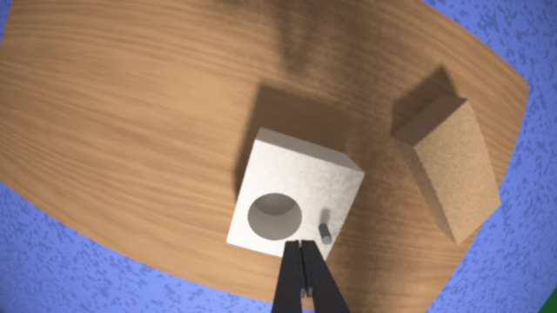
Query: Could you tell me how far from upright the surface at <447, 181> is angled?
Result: 90°.
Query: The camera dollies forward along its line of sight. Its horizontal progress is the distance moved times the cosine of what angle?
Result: 75°.
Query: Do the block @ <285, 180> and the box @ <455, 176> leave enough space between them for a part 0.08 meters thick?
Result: Nope.
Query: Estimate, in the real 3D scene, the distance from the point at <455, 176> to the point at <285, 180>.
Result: 0.13 meters.
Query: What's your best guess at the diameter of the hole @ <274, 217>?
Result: 0.03 meters.
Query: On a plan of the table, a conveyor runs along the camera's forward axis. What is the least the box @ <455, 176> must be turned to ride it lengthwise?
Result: 36°.
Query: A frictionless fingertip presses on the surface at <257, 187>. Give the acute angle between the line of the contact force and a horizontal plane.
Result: 90°.
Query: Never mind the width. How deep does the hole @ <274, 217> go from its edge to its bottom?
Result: 0.04 meters.
